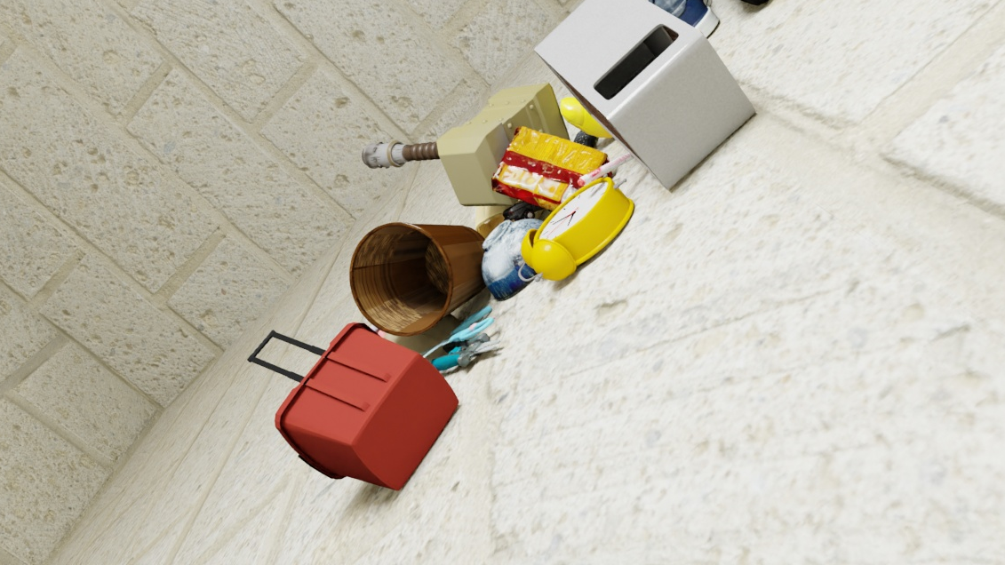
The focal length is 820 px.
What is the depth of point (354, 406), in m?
0.79
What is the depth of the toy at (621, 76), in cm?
108.4
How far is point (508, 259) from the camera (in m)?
0.97
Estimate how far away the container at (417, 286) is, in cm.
101.0
